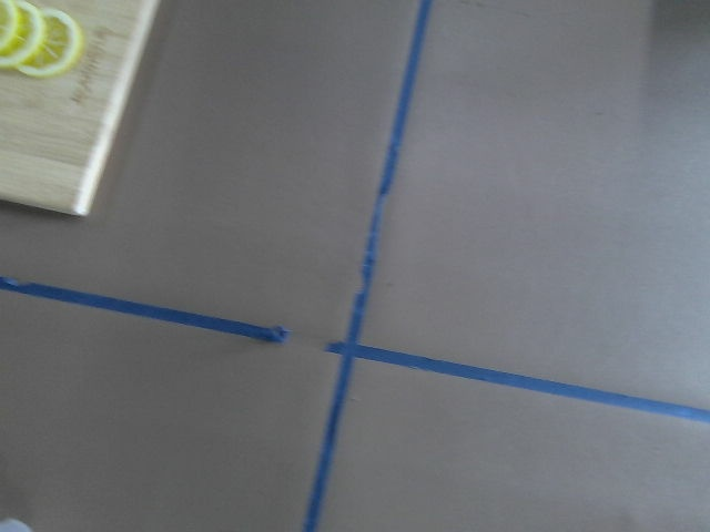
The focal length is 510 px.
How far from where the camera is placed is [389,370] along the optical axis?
1.343 feet

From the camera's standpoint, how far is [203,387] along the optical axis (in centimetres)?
39.7

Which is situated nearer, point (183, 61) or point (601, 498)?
point (601, 498)

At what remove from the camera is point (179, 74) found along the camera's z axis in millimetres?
435

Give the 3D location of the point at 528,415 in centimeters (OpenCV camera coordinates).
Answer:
(13.8, 12.1, 41.2)

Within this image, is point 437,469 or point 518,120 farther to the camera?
point 518,120

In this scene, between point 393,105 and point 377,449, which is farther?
point 393,105

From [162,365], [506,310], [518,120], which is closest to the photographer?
[162,365]

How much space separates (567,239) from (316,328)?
8.85 inches

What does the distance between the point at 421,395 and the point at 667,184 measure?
28.6cm

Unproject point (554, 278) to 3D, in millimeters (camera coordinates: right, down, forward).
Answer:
(166, 12, 430)

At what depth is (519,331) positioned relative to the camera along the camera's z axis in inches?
16.59

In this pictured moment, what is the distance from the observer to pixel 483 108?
45.0cm

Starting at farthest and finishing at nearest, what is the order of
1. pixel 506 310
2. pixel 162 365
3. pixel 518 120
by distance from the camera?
pixel 518 120
pixel 506 310
pixel 162 365

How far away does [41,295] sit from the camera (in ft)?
1.31

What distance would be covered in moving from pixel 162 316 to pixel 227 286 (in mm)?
55

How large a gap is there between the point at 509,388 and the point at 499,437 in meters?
0.04

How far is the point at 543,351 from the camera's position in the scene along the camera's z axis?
16.54 inches

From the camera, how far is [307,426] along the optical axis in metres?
0.40

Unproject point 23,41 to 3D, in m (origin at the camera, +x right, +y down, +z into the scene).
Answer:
(-0.265, -0.178, 0.406)

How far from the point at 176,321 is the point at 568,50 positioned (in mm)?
415

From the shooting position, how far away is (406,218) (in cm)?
42.9

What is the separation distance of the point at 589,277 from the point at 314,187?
0.24 metres
